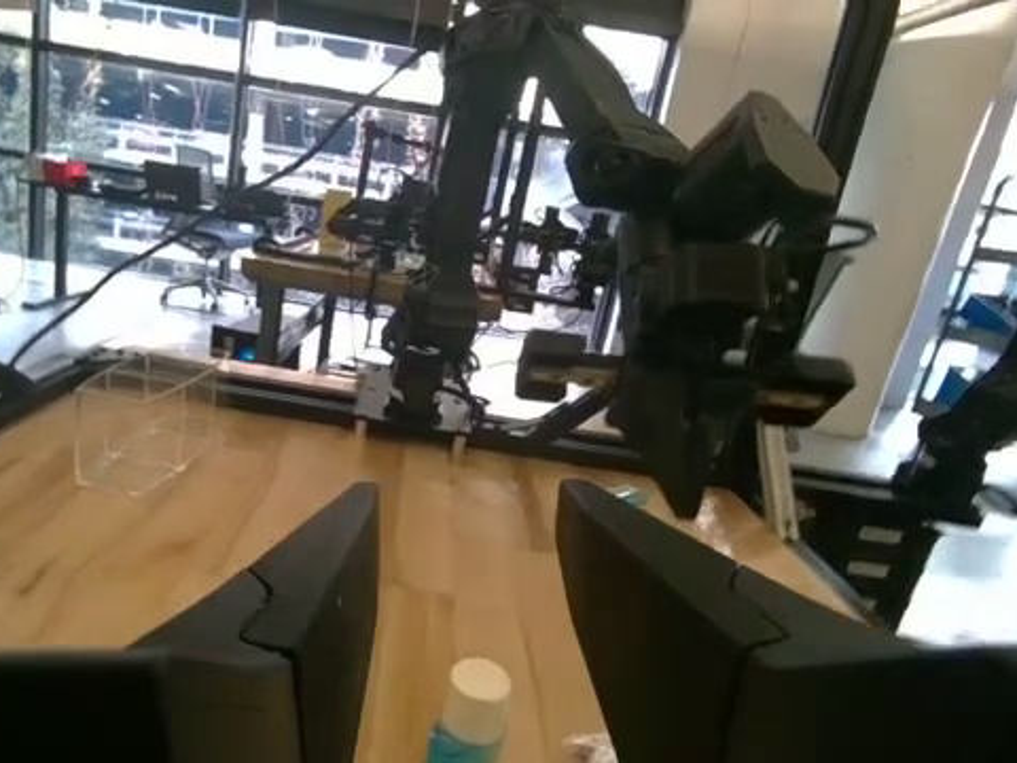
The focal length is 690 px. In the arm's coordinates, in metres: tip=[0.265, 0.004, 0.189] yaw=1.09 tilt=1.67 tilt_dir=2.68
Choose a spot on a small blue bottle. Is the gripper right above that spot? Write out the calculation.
Small blue bottle: pixel (467, 732)
Where the gripper would land: below the picture
Offset right in the picture ≈ 0.031 m
Offset up in the picture ≈ 0.107 m
Picture right, in the arm's axes = (cos(yaw), sin(yaw)) = (cos(1.09), sin(1.09)) = (0.462, 0.887)
Picture up, in the arm's axes = (-sin(yaw), cos(yaw)) = (-0.887, 0.462)
Move = offset right × picture right + offset up × picture up = 0.031 × (0.462, 0.887) + 0.107 × (-0.887, 0.462) = (-0.081, 0.077) m
New position = tip + move = (0.265, 0.004) + (-0.081, 0.077) = (0.184, 0.081) m
Length of the move = √((-0.081)² + 0.077²) = 0.112 m
Lined up (within 0.02 m)? 0.112 ≥ 0.02, so no
